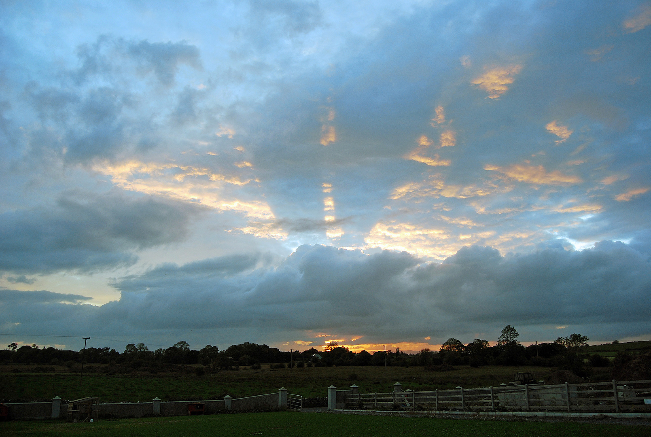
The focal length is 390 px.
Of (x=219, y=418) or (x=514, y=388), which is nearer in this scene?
(x=514, y=388)

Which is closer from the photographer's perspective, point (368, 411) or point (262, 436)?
point (262, 436)

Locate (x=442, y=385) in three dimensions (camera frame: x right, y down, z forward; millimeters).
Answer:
(16923, 24096, 56344)

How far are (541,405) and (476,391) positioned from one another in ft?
25.8

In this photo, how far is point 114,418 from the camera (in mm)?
30078

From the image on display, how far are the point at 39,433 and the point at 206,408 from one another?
55.2 ft

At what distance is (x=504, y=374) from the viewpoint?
232 feet

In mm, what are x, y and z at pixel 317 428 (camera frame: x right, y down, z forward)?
(-376, 9742, 18078)

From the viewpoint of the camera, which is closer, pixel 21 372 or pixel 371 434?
pixel 371 434

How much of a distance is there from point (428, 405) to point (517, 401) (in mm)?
5806

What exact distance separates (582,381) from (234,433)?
3609 cm

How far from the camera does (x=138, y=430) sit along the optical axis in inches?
786

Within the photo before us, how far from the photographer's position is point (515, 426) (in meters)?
14.4

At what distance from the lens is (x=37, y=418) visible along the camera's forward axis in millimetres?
28531

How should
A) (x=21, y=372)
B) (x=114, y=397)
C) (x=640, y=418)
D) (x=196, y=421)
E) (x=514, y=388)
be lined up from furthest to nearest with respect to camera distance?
(x=21, y=372) > (x=114, y=397) > (x=196, y=421) > (x=514, y=388) > (x=640, y=418)

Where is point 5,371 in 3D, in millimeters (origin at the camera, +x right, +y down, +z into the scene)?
(-58647, 27954, 71250)

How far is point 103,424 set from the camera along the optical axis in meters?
24.2

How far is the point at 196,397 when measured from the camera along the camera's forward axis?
145ft

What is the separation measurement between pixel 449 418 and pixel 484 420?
2.60m

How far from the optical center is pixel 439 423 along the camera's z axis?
56.4 feet

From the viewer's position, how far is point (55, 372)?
73.2 meters

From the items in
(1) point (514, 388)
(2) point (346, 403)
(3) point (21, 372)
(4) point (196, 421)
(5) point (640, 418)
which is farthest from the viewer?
(3) point (21, 372)

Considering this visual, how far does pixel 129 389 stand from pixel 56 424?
102 ft
